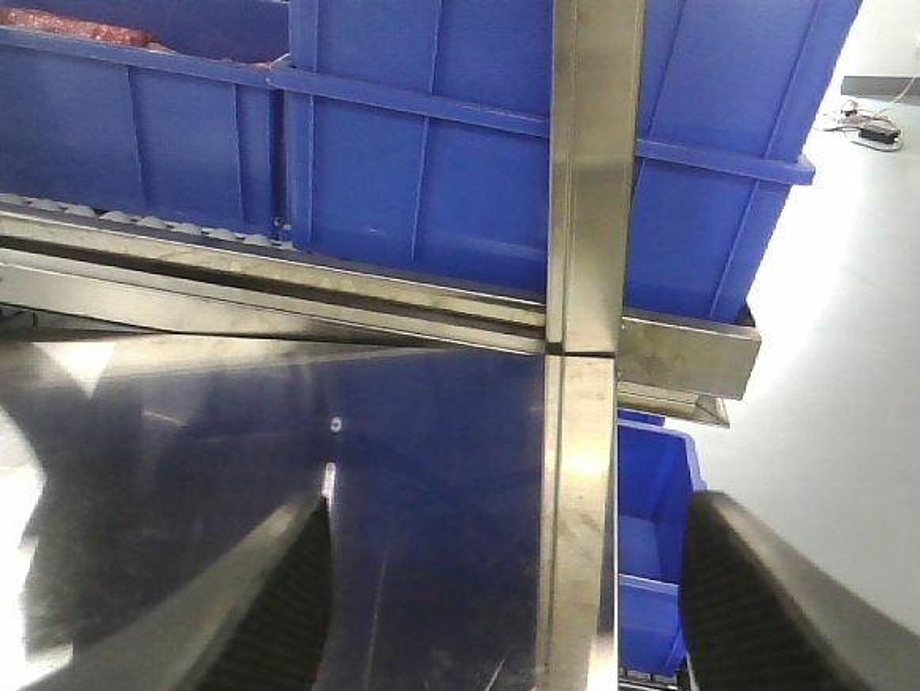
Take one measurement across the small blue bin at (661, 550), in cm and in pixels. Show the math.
Actual size ≈ 40.3 cm
Edges: (661, 428), (661, 674)
Size in pixels = 674 - 428 = 246 px
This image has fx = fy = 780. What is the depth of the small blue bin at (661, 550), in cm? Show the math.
Depth = focal length * actual size / size in pixels = 780 * 40.3 / 246 = 127.8 cm
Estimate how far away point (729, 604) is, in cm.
10.0
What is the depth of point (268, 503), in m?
0.513
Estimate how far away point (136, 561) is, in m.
0.466
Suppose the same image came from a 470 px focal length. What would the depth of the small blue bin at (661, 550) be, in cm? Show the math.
Depth = focal length * actual size / size in pixels = 470 * 40.3 / 246 = 77.0 cm
